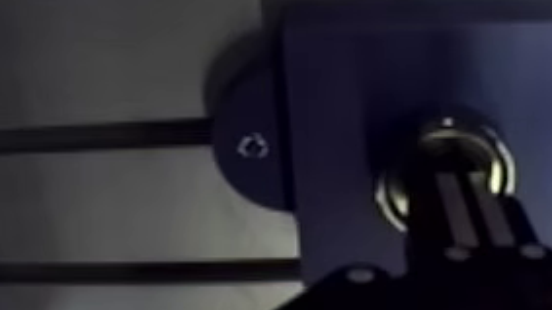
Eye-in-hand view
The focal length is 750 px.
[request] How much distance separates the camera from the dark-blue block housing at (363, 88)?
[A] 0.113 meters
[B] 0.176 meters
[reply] B
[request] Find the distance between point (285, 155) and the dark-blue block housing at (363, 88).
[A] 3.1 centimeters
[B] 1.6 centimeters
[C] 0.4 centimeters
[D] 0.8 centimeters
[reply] A
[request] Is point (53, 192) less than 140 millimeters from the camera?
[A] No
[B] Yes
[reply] A
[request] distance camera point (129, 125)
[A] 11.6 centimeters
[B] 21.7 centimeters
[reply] B
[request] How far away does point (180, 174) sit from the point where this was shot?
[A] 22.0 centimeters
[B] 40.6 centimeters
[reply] A
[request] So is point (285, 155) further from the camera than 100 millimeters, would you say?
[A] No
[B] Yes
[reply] B
